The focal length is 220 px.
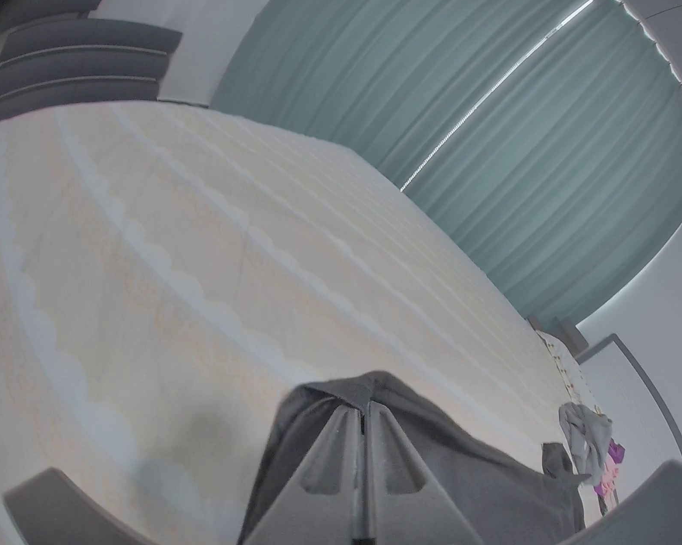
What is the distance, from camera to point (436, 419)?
13.2 cm

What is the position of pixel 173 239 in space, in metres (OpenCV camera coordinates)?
(-0.108, -0.023, 0.127)

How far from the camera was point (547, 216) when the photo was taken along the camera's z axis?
1.02 meters

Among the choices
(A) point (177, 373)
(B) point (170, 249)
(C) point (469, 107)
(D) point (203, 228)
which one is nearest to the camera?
(A) point (177, 373)

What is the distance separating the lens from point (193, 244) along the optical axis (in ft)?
0.44

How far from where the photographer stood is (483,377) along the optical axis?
234 mm

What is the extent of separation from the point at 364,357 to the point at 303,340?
4.7 cm

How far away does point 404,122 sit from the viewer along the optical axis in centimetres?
114.1

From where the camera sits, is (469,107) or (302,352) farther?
(469,107)

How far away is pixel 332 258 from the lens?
0.22 m

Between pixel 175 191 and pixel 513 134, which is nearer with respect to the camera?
pixel 175 191

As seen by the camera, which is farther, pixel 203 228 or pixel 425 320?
pixel 425 320

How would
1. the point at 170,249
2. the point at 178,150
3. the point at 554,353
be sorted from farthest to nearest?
the point at 554,353 > the point at 178,150 > the point at 170,249

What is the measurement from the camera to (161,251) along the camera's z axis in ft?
0.38

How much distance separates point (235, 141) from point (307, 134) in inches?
50.94

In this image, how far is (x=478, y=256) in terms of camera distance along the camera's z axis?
50.61 inches

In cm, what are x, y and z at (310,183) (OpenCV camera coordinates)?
(-4.8, -13.6, 33.3)

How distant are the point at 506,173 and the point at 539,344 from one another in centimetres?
96.9

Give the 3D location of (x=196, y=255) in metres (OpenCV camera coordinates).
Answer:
(-0.092, -0.012, 0.130)

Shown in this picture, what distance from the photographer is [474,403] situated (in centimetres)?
18.3

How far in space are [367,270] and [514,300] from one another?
160.5 centimetres

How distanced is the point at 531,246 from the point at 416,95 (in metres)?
1.16

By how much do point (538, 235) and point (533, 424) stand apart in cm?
135.2
